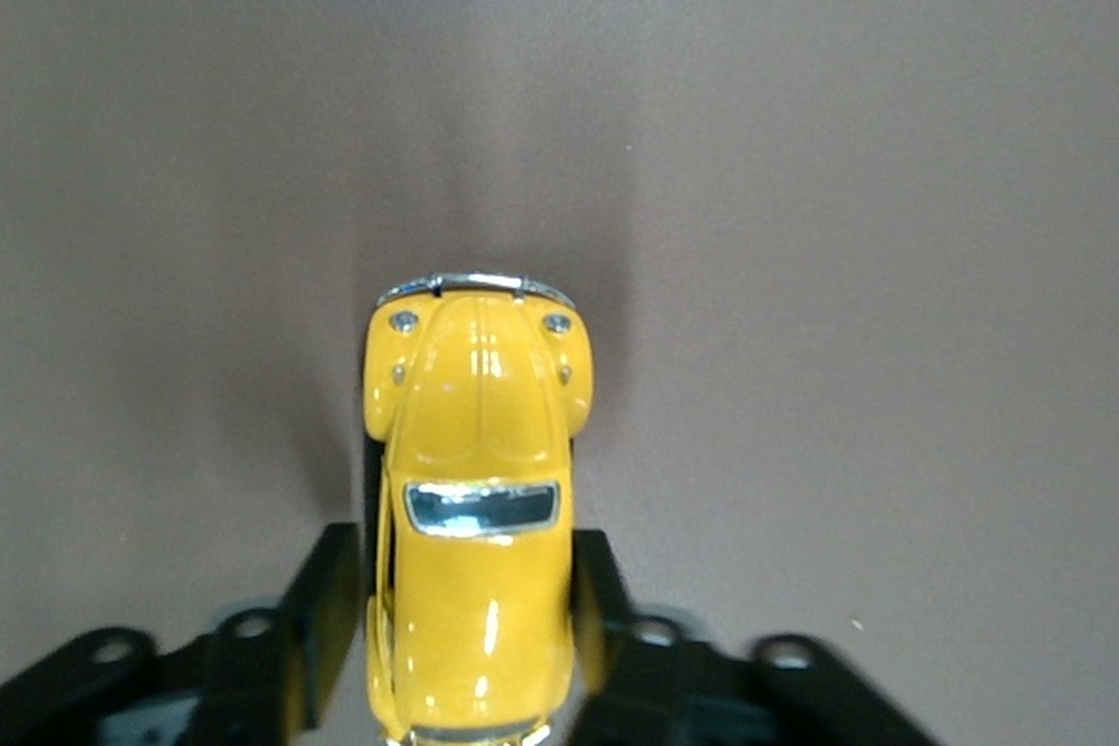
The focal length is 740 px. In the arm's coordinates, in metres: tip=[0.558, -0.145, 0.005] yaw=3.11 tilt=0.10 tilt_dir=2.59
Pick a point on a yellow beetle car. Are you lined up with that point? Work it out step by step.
Yellow beetle car: at (474, 506)
Spot straight below the gripper: (469, 566)
Offset right in the image ≈ 0.000 m
Offset up in the image ≈ 0.025 m
Image right, in the arm's axes = (cos(yaw), sin(yaw)) = (cos(3.11), sin(3.11)) = (-1.000, 0.032)
Image up, in the arm's axes = (-sin(yaw), cos(yaw)) = (-0.032, -1.000)
Move = offset right × image right + offset up × image up = 0.000 × (-1.000, 0.032) + 0.025 × (-0.032, -1.000) = (-0.001, -0.025) m
Goal = tip + move = (0.558, -0.145) + (-0.001, -0.025) = (0.557, -0.170) m
Distance to move = √((-0.001)² + (-0.025)²) = 0.025 m
Lined up (within 0.02 m)? 0.025 ≥ 0.02, so no
